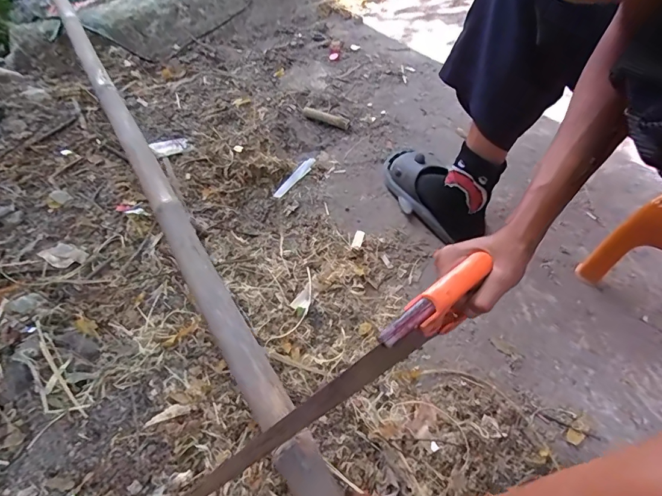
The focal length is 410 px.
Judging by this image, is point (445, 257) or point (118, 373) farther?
point (118, 373)

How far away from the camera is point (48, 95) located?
1138mm

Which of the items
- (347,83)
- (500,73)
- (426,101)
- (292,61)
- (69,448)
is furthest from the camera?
(292,61)

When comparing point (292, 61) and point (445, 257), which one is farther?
point (292, 61)

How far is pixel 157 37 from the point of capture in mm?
1404

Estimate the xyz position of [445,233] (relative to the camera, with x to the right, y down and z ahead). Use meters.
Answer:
(0.227, -0.029, 0.807)

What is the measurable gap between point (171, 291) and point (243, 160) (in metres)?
0.424

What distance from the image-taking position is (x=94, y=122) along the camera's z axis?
1.035 metres

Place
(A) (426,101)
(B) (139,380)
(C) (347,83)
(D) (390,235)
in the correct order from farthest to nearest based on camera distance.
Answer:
(C) (347,83) > (A) (426,101) > (D) (390,235) > (B) (139,380)

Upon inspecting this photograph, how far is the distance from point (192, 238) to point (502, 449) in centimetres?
56.2

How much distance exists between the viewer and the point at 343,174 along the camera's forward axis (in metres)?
0.989

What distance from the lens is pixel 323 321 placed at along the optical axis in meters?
0.705

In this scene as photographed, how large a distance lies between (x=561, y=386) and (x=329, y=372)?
0.365 m

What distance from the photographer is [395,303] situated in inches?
29.55

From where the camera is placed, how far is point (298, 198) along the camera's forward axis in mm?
943

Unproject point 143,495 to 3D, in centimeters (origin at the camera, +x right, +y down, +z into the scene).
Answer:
(-22.1, 29.2, 48.0)

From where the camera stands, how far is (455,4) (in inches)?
64.08

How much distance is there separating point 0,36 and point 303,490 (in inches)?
93.59

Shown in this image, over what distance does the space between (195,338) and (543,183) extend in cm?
52.7

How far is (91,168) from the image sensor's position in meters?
0.925

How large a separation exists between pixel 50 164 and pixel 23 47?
2.071 feet

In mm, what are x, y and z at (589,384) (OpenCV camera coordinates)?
(404, 213, 635)
